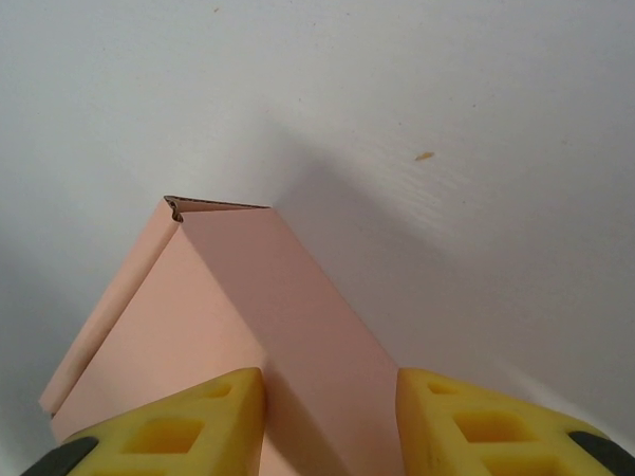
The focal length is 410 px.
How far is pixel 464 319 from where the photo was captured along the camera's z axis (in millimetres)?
99

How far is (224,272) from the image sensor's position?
0.10 metres

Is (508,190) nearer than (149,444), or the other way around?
(149,444)

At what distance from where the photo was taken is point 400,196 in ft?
0.35

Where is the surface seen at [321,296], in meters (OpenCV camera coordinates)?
(0.001, 0.017, 0.117)

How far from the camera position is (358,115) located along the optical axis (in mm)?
110

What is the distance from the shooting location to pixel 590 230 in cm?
8.4

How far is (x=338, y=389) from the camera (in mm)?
97

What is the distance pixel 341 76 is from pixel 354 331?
70 millimetres

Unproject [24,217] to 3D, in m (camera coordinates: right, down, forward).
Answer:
(-0.150, -0.011, 0.212)

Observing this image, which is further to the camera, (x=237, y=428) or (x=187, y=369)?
(x=187, y=369)

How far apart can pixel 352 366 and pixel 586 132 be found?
7.5cm

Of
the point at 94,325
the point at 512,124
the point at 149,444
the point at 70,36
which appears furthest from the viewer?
the point at 70,36

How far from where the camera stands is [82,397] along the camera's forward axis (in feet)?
0.41

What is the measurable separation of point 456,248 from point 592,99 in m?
0.04

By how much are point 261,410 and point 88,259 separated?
13.2 cm

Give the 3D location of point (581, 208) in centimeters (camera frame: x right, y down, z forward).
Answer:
(5.5, -0.6, 8.5)

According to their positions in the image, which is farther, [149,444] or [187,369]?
[187,369]

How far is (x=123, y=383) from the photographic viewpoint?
11.5cm

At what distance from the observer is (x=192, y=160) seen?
14.5cm

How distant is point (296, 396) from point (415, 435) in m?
0.03

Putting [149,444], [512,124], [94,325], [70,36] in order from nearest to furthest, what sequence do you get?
[149,444] → [512,124] → [94,325] → [70,36]

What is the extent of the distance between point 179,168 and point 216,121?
24 mm
